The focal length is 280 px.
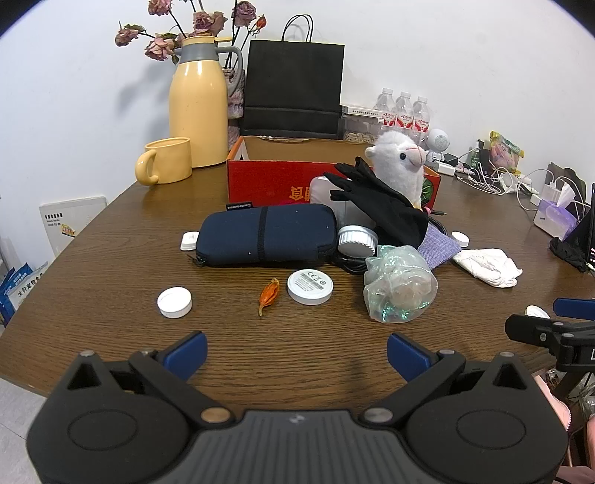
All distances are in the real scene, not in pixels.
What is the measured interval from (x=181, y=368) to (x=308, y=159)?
1.774 feet

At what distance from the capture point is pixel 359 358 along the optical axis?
0.19 metres

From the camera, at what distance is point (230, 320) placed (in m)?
0.21

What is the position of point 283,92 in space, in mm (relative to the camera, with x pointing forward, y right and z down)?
(617, -36, -461)

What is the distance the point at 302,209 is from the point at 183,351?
0.650ft

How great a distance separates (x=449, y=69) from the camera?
0.64 m

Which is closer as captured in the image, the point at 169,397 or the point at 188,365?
the point at 169,397

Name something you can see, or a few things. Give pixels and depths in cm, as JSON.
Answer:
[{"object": "navy pouch", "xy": [266, 235], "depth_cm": 25.6}, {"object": "wooden table", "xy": [112, 238], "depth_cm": 30.5}]

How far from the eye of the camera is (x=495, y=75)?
0.62 meters

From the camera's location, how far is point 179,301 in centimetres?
21.4

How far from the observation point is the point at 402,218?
0.25 m

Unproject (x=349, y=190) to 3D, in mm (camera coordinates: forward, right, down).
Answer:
(258, 50, -75)

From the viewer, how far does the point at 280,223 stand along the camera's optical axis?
263 mm

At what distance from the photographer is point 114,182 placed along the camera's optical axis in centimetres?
80.6

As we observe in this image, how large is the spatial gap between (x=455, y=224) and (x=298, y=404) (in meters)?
0.40

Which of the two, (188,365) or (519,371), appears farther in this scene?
(188,365)

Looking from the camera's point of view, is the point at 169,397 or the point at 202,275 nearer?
the point at 169,397

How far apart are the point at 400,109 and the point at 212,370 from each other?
875mm
